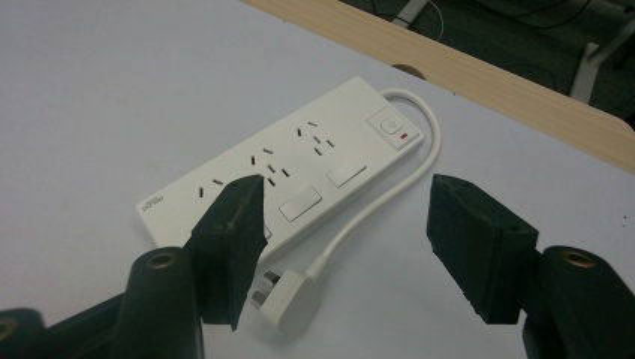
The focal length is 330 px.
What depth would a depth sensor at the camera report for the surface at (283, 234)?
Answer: 21.8cm
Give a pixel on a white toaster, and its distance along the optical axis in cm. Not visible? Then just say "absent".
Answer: absent
